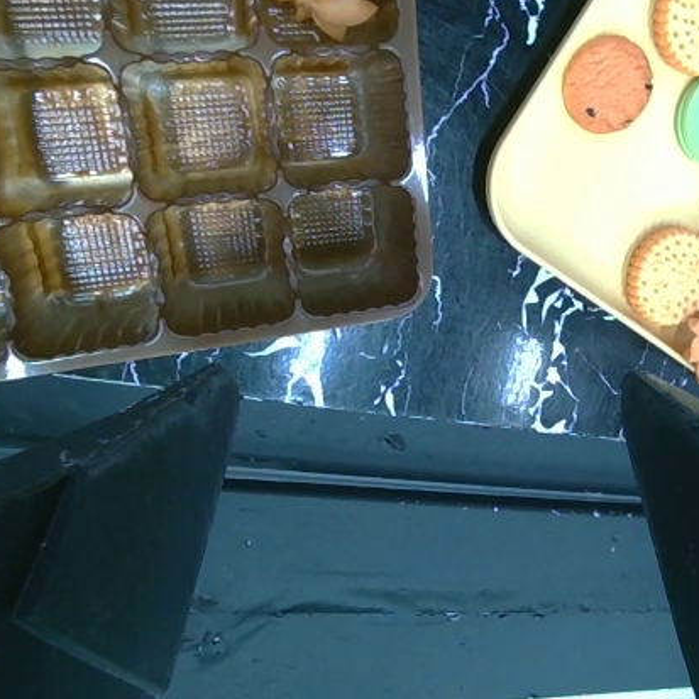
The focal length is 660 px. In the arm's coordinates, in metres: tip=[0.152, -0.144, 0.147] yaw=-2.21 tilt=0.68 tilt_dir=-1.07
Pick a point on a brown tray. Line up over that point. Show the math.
Brown tray: at (146, 166)
Spot straight below the gripper: (350, 288)
Gap right in the image ≈ -0.066 m
Gap up in the image ≈ 0.040 m
Image right, in the arm's axes = (cos(yaw), sin(yaw)) = (cos(-2.21), sin(-2.21)) = (-0.597, -0.803)
Image up, in the arm's axes = (-sin(yaw), cos(yaw)) = (0.803, -0.597)
Move = gap right × image right + gap up × image up = -0.066 × (-0.597, -0.803) + 0.040 × (0.803, -0.597) = (0.072, 0.029) m
Goal = tip + move = (0.152, -0.144) + (0.072, 0.029) = (0.224, -0.115) m
Length of the move = √(0.072² + 0.029²) = 0.078 m
Lined up already (within 0.02 m)? 0.078 ≥ 0.02, so no
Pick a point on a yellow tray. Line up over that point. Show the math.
Yellow tray: at (576, 195)
Spot straight below the gripper: (350, 288)
Gap right in the image ≈ 0.113 m
Gap up in the image ≈ 0.026 m
Image right, in the arm's axes = (cos(yaw), sin(yaw)) = (cos(-2.21), sin(-2.21)) = (-0.597, -0.803)
Image up, in the arm's axes = (-sin(yaw), cos(yaw)) = (0.803, -0.597)
Move = gap right × image right + gap up × image up = 0.113 × (-0.597, -0.803) + 0.026 × (0.803, -0.597) = (-0.047, -0.106) m
Goal = tip + move = (0.152, -0.144) + (-0.047, -0.106) = (0.105, -0.250) m
Length of the move = √((-0.047)² + (-0.106)²) = 0.116 m
Lined up already (within 0.02 m)? 0.116 ≥ 0.02, so no
